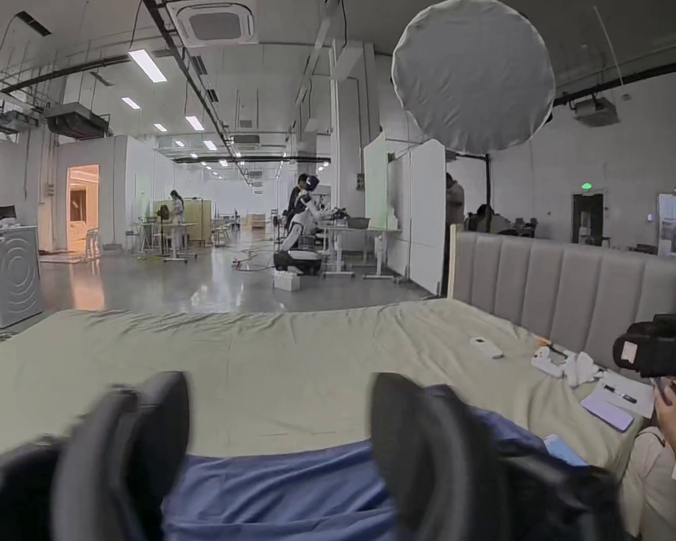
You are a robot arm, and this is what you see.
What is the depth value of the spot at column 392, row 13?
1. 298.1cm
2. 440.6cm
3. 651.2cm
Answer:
2
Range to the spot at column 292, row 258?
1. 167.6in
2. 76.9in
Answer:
1
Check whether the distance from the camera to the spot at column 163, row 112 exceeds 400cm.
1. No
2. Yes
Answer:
2
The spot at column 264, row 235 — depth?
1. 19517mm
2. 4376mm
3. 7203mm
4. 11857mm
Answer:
3
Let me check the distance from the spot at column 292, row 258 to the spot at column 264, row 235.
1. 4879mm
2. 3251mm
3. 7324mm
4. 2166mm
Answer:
2
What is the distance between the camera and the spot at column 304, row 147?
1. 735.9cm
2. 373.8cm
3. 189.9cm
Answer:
1
